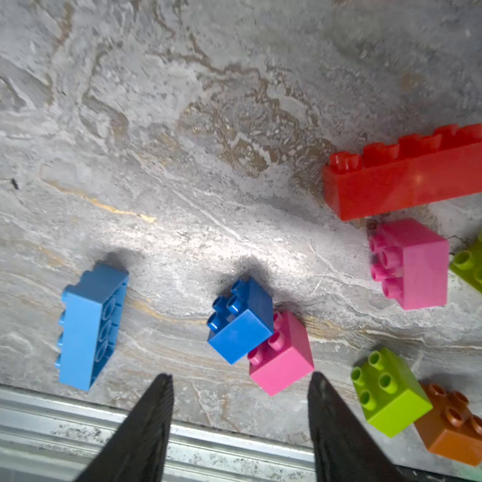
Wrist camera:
1. To line the lime-green studded plastic cube brick near 394,400 up vertically with the blue brick near 94,298 in the picture, must the lime-green studded plastic cube brick near 394,400 slide to the right?
no
2. After a 180-degree roll of the camera about its lens axis, is the pink studded plastic cube near 410,268 pictured to the left or right of the blue brick near 94,298?
left
3. Gripper yanks the lime-green studded plastic cube brick near 394,400 sideways, camera view: which way does it go, left or right?
left
4. If detections are sorted by top-left-origin y in descending order, which comes first, the pink studded plastic cube near 410,268 or the lime-green studded plastic cube brick near 394,400?
the lime-green studded plastic cube brick
